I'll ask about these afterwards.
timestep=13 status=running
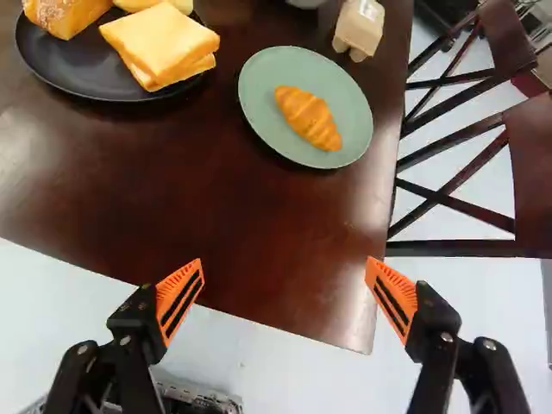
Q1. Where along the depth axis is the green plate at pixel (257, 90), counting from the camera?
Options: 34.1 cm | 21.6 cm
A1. 34.1 cm

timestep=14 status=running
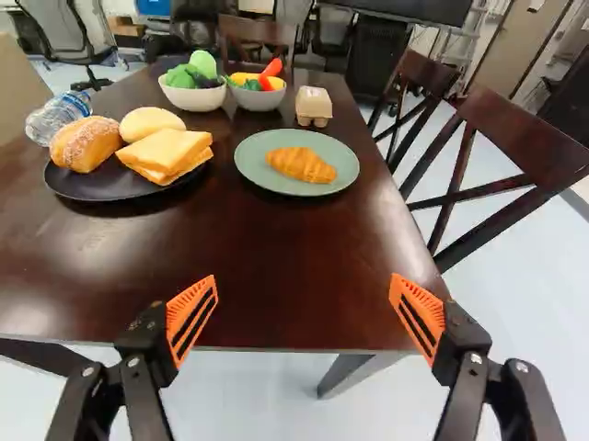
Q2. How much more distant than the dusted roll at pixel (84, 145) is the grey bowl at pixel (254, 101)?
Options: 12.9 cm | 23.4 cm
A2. 23.4 cm

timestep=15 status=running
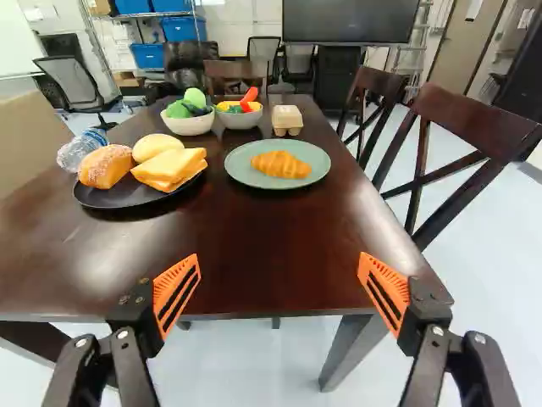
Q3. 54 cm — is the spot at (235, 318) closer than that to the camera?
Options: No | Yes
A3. Yes

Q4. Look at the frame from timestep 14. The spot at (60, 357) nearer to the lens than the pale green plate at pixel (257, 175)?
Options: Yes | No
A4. No

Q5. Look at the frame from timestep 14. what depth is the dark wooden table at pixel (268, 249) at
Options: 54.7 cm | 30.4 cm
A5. 30.4 cm

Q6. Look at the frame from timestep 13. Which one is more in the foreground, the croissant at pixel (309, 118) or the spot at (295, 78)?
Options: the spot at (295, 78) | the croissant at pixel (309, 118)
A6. the croissant at pixel (309, 118)

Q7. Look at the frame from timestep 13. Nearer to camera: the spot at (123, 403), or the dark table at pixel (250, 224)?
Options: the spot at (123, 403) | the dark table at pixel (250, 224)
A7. the spot at (123, 403)

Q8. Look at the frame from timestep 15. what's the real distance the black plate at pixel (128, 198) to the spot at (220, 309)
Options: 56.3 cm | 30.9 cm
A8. 30.9 cm

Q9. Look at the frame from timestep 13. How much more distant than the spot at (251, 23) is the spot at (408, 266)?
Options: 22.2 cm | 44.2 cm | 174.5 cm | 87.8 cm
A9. 87.8 cm

